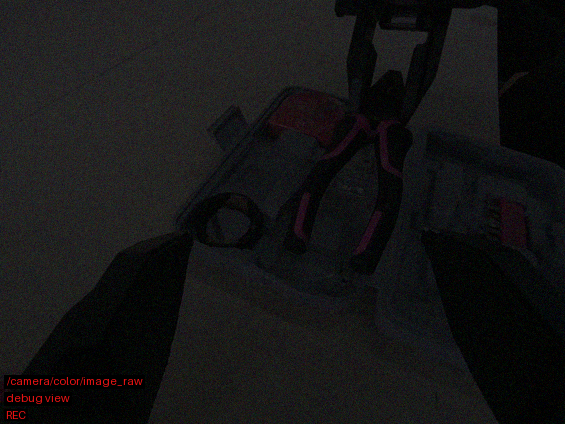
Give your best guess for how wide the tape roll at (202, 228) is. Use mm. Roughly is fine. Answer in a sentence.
From the image, the width of the tape roll at (202, 228) is estimated at 42 millimetres.
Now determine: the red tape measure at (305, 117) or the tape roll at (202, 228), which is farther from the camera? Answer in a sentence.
Comparing how far the red tape measure at (305, 117) and the tape roll at (202, 228) are from the camera, the farther is the red tape measure.
